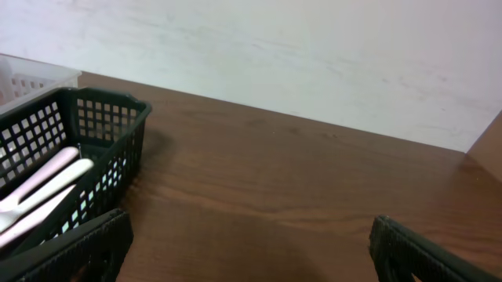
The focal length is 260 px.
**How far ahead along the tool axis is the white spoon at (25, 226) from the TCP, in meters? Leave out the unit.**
0.113

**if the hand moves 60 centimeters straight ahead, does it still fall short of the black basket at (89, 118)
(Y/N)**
N.

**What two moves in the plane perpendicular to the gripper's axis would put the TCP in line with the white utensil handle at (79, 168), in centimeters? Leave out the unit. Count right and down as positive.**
-21.6, 9.4

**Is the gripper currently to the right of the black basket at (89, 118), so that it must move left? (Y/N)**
Y.

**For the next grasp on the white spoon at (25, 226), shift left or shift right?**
left

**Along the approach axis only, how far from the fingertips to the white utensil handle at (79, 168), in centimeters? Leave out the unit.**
20.3

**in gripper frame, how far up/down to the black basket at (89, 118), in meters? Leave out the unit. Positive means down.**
0.049

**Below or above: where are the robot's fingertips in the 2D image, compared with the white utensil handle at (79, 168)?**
Below.

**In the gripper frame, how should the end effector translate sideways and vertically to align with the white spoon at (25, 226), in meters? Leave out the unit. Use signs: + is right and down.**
-0.216, 0.106

